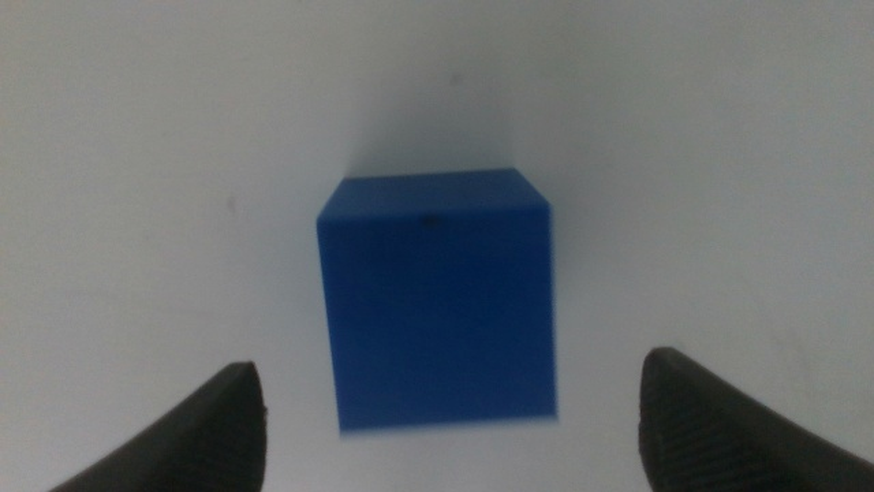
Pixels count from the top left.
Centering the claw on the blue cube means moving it 0.4 cm to the left and 1.1 cm up.
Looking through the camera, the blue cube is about 13.4 cm away.
